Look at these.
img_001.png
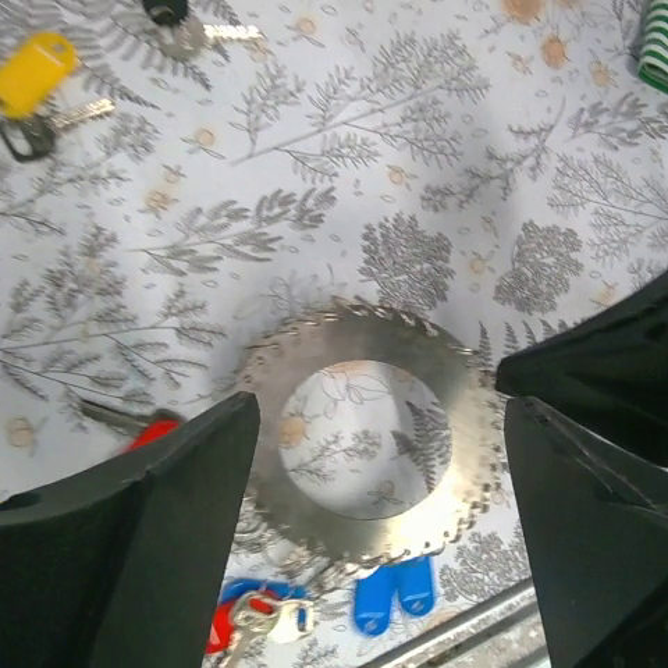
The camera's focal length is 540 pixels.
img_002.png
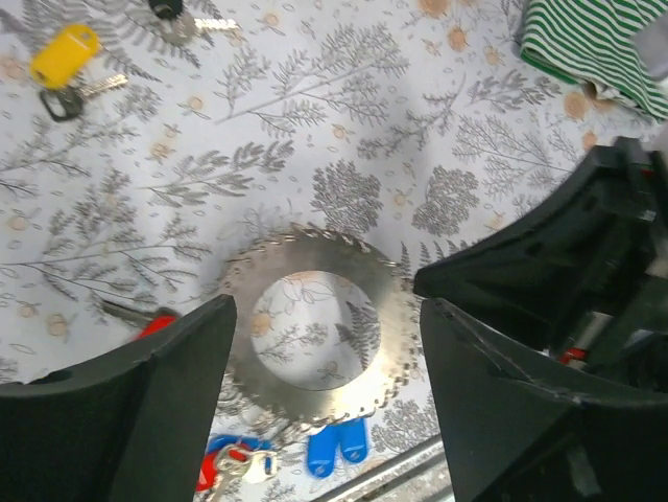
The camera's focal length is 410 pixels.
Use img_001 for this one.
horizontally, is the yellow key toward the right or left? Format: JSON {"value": "left"}
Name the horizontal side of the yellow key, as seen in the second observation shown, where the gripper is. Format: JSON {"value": "right"}
